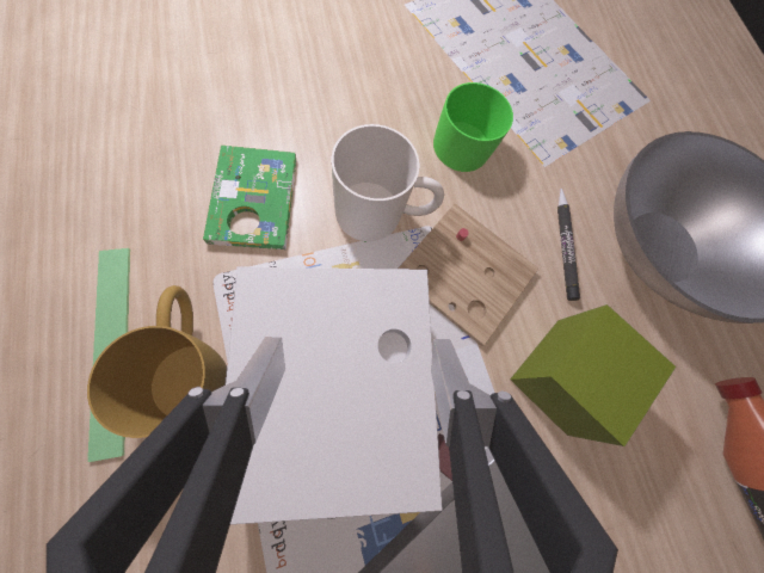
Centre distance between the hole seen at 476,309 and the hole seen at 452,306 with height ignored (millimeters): 26
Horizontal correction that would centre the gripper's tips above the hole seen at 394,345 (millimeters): 36
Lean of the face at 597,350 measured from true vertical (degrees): 90
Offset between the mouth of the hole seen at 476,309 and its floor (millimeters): 7
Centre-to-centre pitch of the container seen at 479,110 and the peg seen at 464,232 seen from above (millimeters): 124
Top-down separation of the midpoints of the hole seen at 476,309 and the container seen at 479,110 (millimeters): 203
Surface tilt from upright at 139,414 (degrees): 4
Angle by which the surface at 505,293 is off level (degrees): 0
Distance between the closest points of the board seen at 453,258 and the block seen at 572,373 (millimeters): 42
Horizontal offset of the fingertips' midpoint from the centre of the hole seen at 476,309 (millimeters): 143
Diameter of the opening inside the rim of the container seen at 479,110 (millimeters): 71
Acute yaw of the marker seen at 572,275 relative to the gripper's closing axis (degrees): 88
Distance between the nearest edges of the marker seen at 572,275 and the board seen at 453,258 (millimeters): 32
